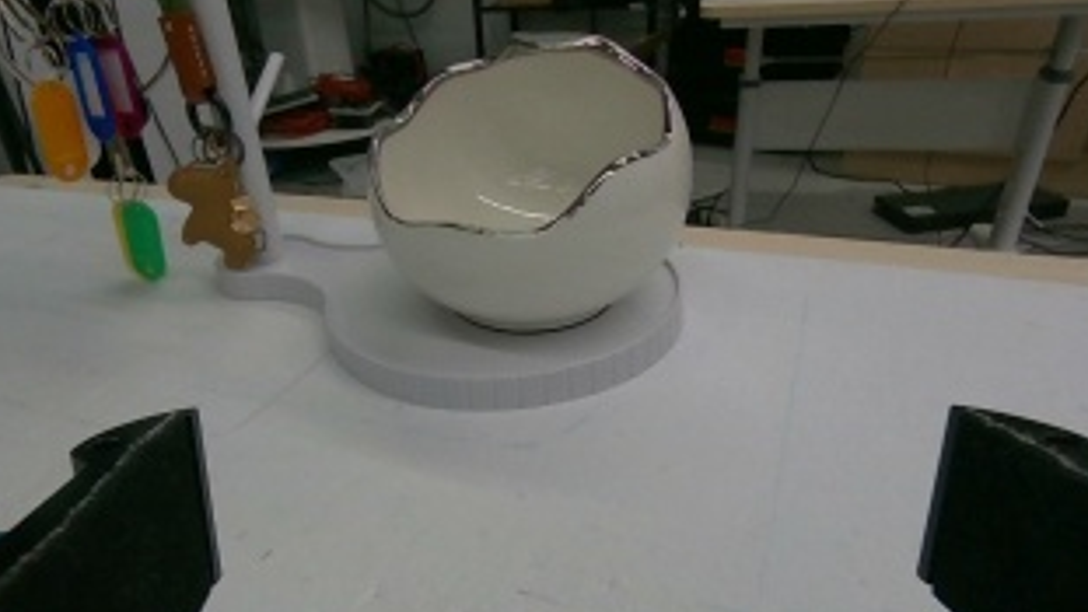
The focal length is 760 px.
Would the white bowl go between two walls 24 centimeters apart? yes
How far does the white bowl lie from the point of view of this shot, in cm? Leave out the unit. 36.3
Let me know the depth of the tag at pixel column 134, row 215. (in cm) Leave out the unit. 41.5
